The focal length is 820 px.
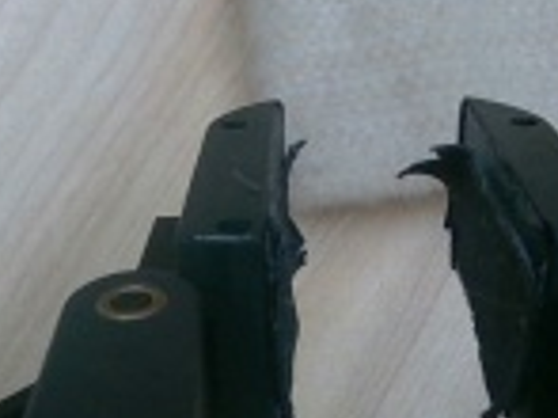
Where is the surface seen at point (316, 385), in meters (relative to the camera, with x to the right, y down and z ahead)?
(0.008, 0.034, 0.161)

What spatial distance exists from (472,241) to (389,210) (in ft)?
0.231

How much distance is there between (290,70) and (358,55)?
0.046ft

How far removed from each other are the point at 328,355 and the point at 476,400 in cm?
3.1

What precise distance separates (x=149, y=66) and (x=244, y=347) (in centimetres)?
10.3

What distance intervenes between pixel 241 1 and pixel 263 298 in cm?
10.1

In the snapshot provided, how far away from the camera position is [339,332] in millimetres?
164

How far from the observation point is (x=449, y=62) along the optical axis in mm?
163

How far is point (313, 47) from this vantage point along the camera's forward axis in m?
0.163

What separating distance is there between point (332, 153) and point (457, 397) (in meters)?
0.054

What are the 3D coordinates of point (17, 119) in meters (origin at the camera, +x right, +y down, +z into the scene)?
(-0.053, -0.018, 0.168)

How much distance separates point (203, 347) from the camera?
74 mm

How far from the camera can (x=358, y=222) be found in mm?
170

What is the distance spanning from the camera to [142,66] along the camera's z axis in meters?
0.173

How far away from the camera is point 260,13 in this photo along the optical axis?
165 mm

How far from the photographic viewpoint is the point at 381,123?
0.161m

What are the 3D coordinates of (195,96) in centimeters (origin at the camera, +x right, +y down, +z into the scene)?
(-1.7, -2.4, 17.3)

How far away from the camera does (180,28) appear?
17.6 cm
